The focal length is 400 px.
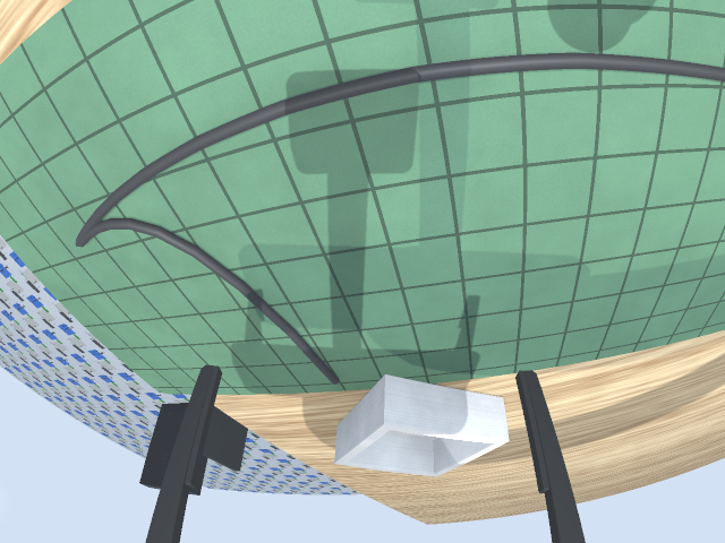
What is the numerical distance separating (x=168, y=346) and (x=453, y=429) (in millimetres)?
209

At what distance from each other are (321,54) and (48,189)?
16.0cm

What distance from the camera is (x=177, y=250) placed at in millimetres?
188

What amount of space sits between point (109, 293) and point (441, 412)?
23.5 cm

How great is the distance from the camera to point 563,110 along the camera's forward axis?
12.4cm

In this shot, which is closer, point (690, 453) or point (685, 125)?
point (685, 125)

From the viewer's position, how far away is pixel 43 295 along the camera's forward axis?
5.835ft

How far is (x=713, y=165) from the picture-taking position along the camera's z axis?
0.127 m

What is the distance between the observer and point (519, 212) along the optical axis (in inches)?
6.28

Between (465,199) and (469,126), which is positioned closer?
(469,126)

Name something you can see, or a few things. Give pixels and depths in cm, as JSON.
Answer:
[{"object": "tray", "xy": [423, 417], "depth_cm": 25.0}]

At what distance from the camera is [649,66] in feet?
0.328

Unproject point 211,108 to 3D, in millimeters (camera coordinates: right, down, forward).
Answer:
(-57, -61, 133)

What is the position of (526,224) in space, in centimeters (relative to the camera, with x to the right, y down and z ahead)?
(7.2, -2.1, 16.4)

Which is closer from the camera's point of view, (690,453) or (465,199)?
(465,199)

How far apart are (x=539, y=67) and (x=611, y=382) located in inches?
10.65

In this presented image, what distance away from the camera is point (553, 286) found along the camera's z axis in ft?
0.629

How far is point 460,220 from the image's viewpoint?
0.542 feet
